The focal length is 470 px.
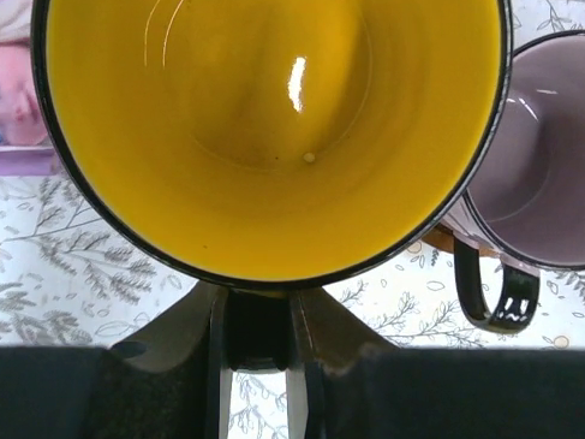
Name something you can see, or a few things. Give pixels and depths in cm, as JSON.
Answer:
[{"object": "yellow cup", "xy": [274, 88], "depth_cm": 12.8}, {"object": "purple-grey cup", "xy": [568, 148], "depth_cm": 23.6}]

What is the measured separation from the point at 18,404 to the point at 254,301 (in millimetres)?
84

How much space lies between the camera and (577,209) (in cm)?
21.4

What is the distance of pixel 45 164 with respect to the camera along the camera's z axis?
9.61 inches

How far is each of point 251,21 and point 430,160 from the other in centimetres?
6.0

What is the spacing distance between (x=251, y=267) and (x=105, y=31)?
0.192ft

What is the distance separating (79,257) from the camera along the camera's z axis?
268 millimetres

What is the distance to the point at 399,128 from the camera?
11.6cm

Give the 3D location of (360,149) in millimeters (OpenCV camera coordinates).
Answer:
(18, -18, 124)

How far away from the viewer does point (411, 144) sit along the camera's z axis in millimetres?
110

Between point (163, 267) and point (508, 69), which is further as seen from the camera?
point (163, 267)

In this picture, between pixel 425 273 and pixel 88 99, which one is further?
pixel 425 273

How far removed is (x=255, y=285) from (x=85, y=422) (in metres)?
0.065

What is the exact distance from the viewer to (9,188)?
10.30 inches

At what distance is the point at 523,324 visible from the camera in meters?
0.196

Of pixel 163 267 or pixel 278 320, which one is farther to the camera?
pixel 163 267

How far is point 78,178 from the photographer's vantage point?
0.087m

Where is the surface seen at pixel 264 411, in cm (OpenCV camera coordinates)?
(-1.7, 11.5, 28.3)
